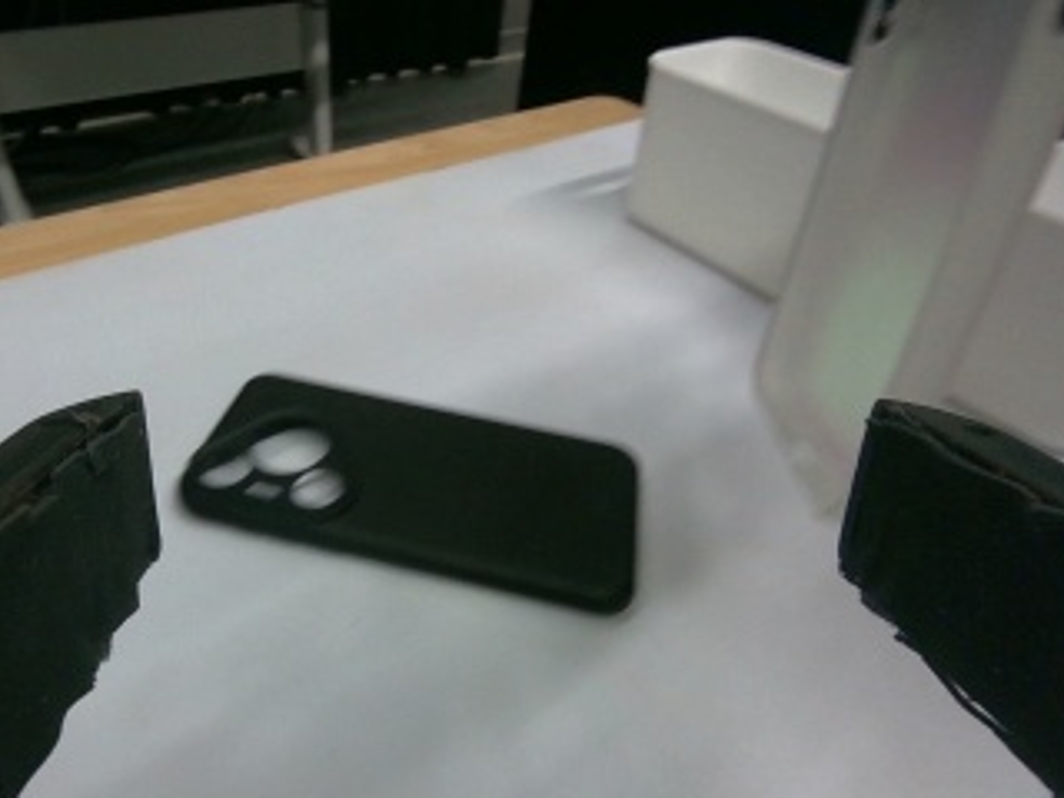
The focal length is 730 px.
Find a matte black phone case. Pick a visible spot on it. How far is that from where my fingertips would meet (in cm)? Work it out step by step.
Where the fingertips would meet: pixel (493, 447), depth ~ 11.4 cm
Matte black phone case: pixel (420, 490), depth ~ 26.4 cm
Ahead = object depth - fingertip depth = 26.4 - 11.4 = 15.0 cm
Right of the fingertips ~ -1.4 cm
Down from the fingertips ~ 2.5 cm
Distance = sqrt(ahead**2 + right**2 + down**2) = sqrt(15.0**2 + (-1.4)**2 + 2.5**2) = 15.3 cm
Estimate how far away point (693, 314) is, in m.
0.382
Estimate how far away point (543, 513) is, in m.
0.260
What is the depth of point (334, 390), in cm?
30.1
